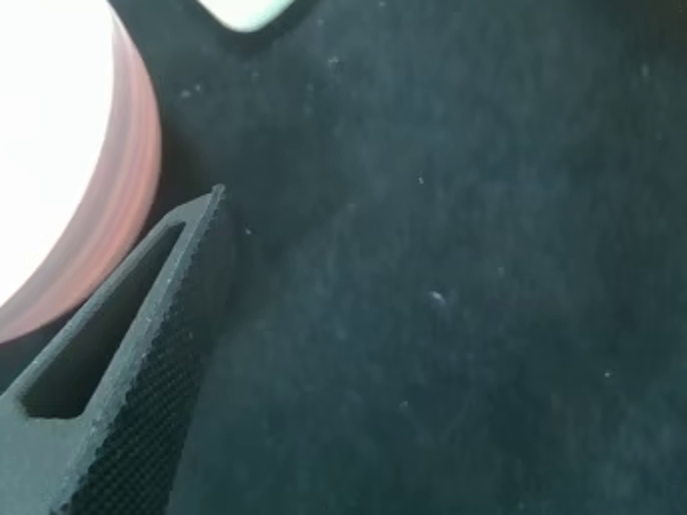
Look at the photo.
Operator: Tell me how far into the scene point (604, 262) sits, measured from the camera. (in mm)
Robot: 209
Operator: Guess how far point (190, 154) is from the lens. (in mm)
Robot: 263
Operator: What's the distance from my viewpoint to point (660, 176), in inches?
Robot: 8.2
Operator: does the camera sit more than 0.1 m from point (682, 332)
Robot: yes
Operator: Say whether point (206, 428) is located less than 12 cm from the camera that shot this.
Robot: no
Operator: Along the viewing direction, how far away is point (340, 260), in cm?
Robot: 23.6
